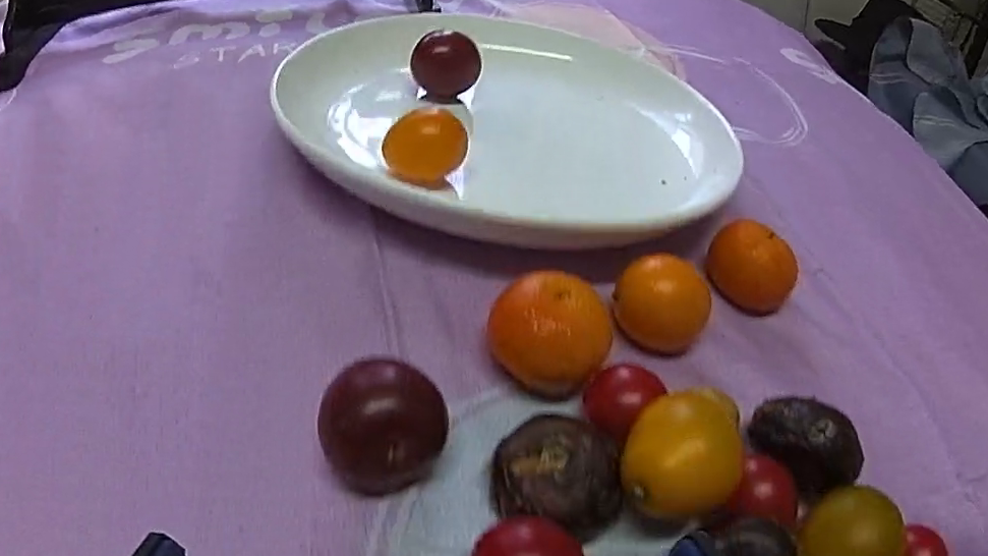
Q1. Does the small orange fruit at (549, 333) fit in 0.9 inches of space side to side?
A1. no

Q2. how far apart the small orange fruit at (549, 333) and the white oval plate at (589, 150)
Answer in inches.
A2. approximately 6.8 inches

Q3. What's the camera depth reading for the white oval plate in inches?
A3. approximately 12.8 inches

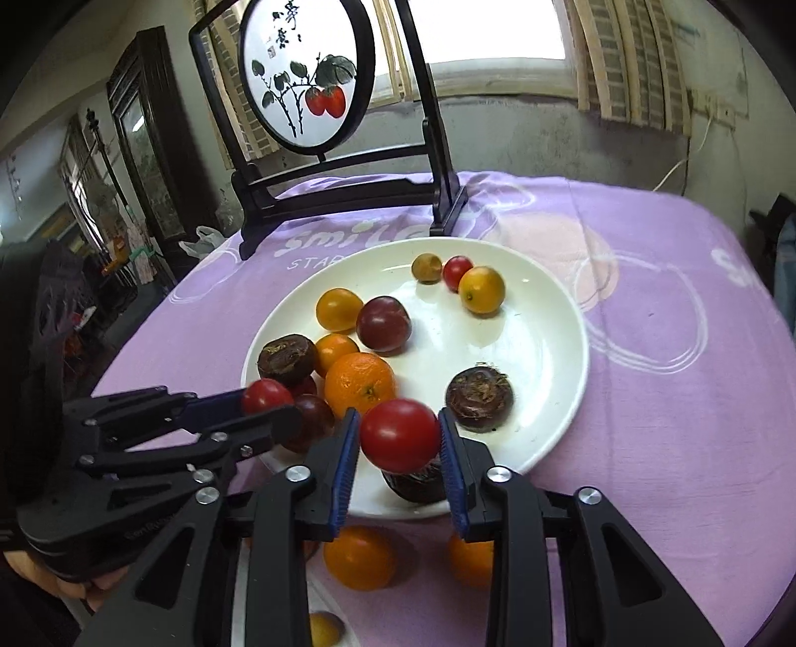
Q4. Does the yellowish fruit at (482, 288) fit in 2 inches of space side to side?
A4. yes

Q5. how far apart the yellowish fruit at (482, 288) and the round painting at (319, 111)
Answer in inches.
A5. approximately 12.3 inches

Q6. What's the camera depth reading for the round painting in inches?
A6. approximately 12.0 inches

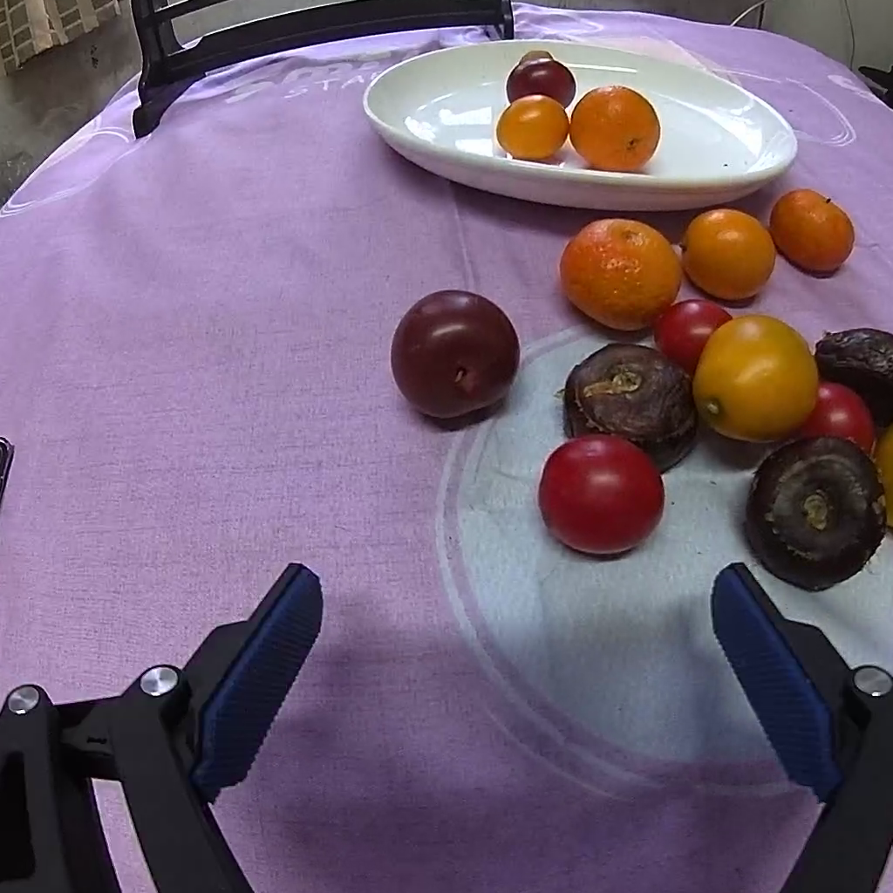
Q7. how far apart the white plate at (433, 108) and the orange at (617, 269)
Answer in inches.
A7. approximately 8.4 inches

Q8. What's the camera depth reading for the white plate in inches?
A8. approximately 11.6 inches

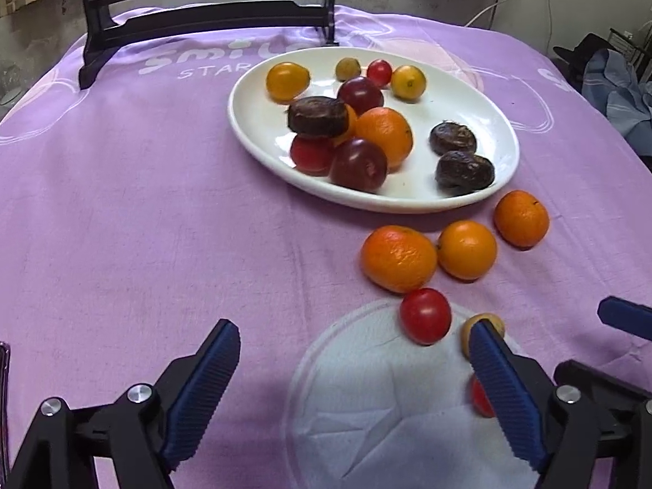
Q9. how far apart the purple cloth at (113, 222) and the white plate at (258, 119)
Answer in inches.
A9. approximately 5.8 inches

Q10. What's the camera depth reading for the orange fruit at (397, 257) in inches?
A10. approximately 7.1 inches

